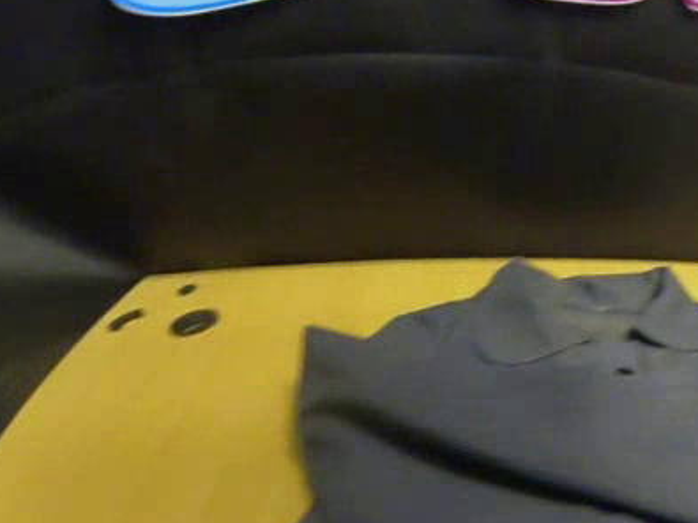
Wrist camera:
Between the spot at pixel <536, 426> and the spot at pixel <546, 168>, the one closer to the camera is the spot at pixel <536, 426>.
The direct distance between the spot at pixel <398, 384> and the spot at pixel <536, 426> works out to 3.3 inches.
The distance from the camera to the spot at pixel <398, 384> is 12.3 inches.
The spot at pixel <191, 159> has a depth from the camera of 23.1 inches.
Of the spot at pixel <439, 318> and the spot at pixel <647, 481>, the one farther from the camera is the spot at pixel <439, 318>.
